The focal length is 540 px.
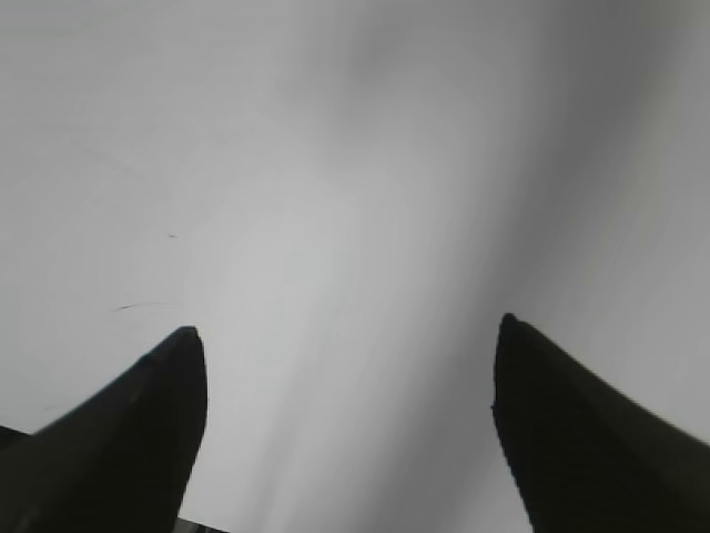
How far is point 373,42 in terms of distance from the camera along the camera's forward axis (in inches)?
9.29

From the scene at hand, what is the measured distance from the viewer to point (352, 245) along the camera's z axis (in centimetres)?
26.9

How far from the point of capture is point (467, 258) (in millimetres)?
269

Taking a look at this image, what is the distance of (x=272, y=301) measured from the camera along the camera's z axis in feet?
0.92

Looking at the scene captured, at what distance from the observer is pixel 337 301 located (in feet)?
0.92

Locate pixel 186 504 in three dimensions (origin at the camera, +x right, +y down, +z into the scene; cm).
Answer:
(-10.0, 15.2, 32.3)

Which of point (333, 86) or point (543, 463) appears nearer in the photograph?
point (543, 463)

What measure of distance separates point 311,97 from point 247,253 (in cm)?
8.3

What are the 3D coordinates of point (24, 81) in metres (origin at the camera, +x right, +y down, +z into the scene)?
(-0.149, -0.074, 0.246)

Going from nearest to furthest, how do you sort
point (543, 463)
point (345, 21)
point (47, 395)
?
point (543, 463), point (345, 21), point (47, 395)

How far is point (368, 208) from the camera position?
26.2 centimetres

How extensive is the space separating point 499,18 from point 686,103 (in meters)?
0.09

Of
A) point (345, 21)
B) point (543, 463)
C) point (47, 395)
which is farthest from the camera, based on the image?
point (47, 395)

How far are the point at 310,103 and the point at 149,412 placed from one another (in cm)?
18.2

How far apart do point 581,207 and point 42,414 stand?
30.7 cm

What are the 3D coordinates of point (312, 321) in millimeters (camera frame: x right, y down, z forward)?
(-24, 39, 283)

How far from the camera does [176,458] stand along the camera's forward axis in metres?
0.10

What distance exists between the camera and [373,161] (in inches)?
9.99

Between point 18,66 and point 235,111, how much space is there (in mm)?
97

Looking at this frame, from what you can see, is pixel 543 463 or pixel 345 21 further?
pixel 345 21

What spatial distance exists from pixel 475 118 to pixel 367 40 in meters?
0.06

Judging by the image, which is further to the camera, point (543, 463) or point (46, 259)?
point (46, 259)

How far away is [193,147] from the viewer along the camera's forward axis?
0.25 meters
